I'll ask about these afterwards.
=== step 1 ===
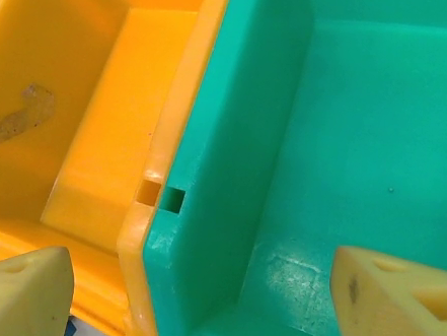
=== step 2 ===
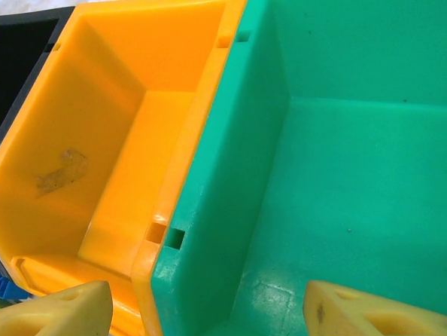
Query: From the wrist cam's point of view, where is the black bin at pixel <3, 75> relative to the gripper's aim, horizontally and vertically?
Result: Left: 18.0 cm, then up: 4.6 cm.
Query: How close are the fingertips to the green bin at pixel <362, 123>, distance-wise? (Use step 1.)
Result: 11.5 cm.
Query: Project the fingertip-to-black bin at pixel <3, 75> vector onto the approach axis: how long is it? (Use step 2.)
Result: 20.7 cm.
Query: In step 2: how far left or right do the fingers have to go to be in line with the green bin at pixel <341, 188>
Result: Right: 7.5 cm.
